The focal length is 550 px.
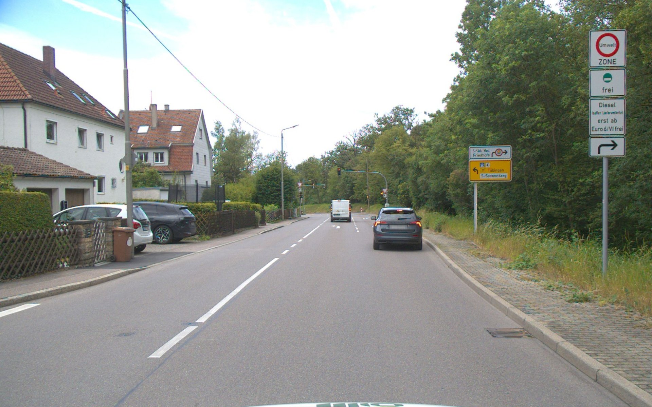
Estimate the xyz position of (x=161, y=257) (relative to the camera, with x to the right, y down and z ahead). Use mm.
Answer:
(-5601, 1800, 18087)

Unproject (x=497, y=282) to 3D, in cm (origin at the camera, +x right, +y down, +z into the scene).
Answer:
(328, 155, 1081)

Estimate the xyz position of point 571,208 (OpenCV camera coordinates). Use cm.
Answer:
(1060, 34, 2420)

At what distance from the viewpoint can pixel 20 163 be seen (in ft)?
74.9

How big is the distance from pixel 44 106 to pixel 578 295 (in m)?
29.9

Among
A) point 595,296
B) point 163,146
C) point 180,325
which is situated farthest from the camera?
point 163,146

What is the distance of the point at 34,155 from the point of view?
29.3 metres

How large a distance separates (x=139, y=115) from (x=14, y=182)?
5046cm

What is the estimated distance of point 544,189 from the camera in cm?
2703

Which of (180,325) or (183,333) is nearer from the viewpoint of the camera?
(183,333)

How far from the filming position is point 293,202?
207 ft

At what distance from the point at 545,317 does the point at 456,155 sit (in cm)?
2130

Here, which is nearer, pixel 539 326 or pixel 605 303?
pixel 539 326

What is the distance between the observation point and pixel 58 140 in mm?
31751

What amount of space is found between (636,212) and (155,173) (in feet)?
135

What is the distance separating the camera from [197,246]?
2362 centimetres

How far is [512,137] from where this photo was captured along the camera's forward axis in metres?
27.7

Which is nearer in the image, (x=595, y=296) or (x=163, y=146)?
(x=595, y=296)

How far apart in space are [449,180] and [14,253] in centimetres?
3622

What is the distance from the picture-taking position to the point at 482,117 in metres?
27.8

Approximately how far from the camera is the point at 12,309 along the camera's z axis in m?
8.73

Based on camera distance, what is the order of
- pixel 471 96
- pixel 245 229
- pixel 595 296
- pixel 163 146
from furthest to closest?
pixel 163 146, pixel 245 229, pixel 471 96, pixel 595 296

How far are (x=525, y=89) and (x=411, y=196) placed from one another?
5051cm
